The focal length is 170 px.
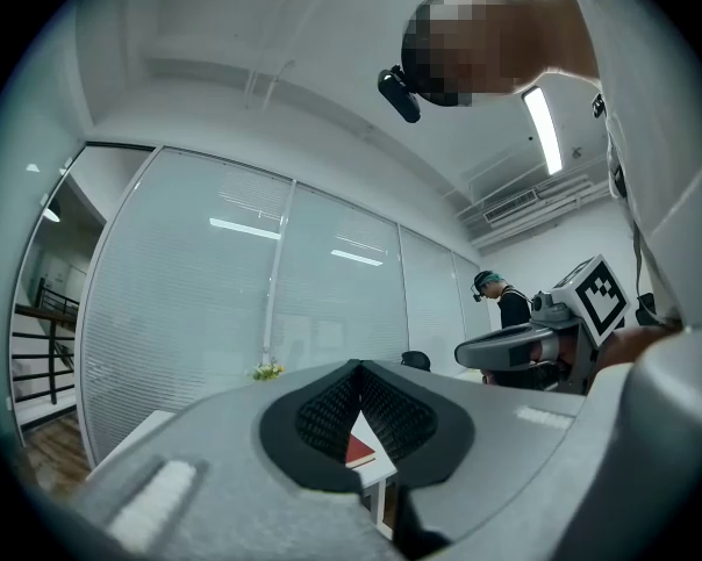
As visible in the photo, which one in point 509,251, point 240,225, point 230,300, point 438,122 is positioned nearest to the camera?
point 230,300

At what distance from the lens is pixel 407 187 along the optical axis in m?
2.136

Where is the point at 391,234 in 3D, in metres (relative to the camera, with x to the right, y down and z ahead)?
(0.396, -0.462, 1.678)

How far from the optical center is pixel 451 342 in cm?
176.9

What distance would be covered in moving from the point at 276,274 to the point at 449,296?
6.284ft

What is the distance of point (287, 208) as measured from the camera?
3.843 ft

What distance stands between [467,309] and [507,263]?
1565mm

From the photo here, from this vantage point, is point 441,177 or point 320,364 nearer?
point 320,364

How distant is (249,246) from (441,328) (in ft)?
6.182

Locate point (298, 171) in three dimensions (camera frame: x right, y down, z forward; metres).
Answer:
(-0.447, -0.912, 1.298)

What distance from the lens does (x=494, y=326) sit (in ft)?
8.192

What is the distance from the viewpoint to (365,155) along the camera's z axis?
6.116 feet

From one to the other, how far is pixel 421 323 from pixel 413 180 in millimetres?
2059

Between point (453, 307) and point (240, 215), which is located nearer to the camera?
point (240, 215)

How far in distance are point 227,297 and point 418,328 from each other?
4.967 feet

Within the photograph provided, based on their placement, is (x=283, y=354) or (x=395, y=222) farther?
(x=395, y=222)

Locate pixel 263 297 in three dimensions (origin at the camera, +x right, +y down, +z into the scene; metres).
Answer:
(-0.504, 0.101, 0.951)

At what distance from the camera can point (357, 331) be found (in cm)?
120.4

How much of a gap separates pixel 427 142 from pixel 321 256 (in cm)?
201.3

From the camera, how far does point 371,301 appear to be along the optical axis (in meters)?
1.334

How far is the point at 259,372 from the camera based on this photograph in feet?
2.249

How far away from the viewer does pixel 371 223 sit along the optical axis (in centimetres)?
157.3

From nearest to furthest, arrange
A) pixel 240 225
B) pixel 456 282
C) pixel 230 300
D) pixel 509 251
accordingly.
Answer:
pixel 230 300, pixel 240 225, pixel 456 282, pixel 509 251
